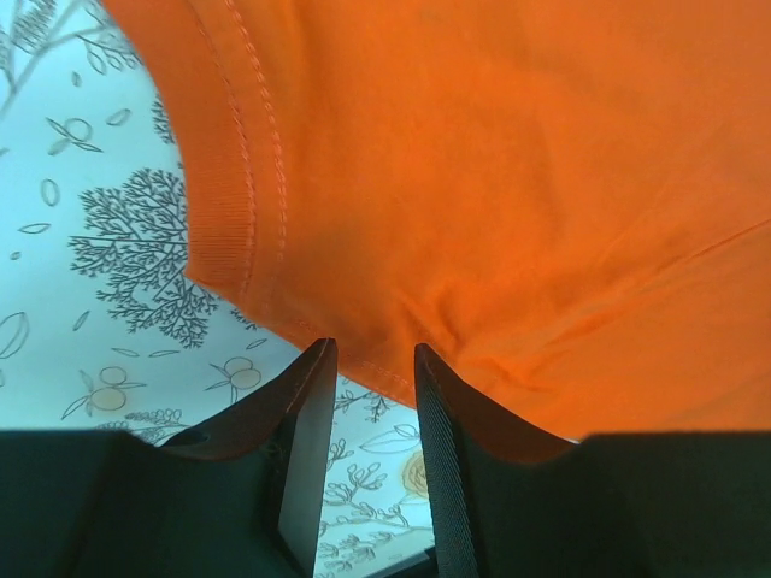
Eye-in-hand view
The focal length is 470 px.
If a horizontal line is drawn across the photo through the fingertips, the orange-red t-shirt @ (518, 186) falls above it.
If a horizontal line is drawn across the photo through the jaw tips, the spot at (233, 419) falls below it.
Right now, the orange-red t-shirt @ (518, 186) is 0.069 metres from the gripper tips.
